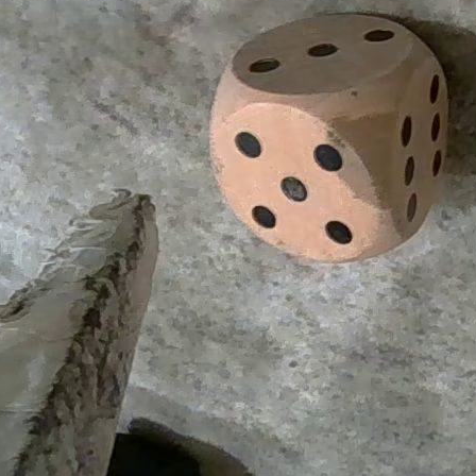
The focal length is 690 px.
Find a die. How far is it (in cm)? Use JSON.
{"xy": [329, 130], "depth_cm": 15.3}
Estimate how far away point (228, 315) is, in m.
0.304
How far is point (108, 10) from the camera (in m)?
0.220
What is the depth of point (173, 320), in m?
0.324
